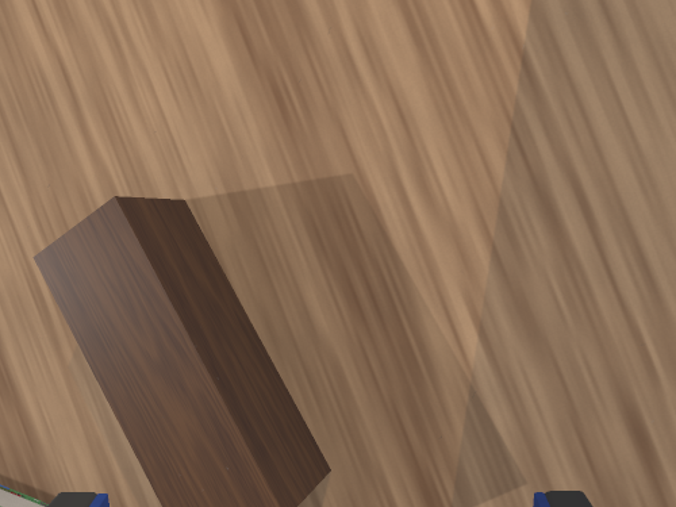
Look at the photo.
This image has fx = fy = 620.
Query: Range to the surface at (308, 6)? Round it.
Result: About 25 centimetres.
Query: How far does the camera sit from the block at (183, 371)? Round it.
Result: 23 centimetres, roughly.
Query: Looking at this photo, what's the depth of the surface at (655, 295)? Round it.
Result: The depth is 21 centimetres.
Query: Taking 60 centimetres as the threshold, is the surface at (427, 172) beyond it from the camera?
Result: No
